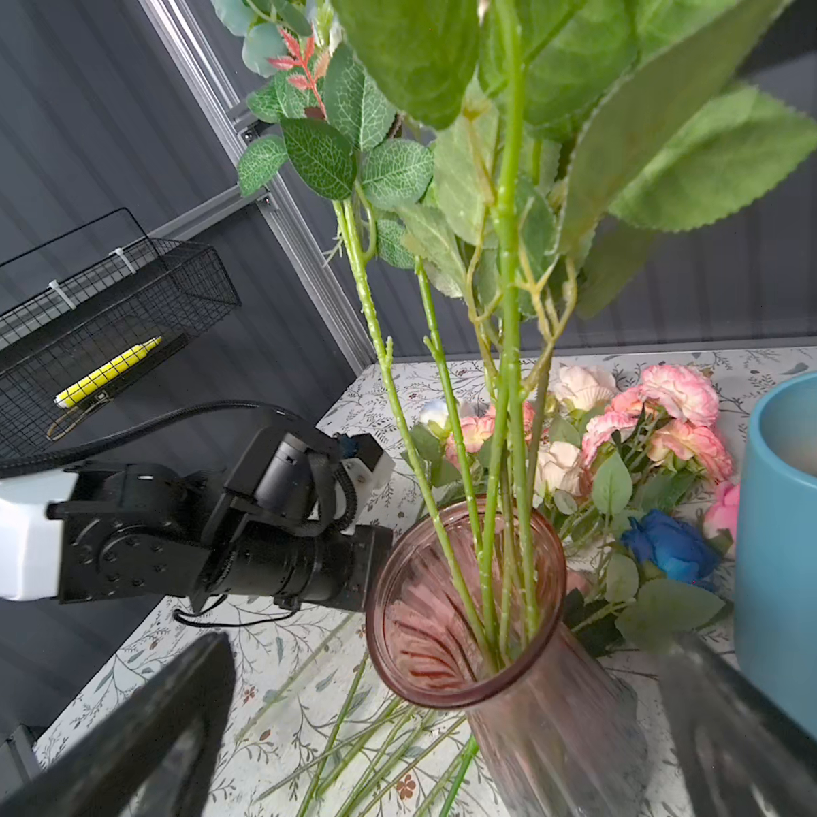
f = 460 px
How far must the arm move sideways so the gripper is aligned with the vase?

right: 0.055 metres

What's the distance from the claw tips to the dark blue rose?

0.307 metres

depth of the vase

0.236 metres

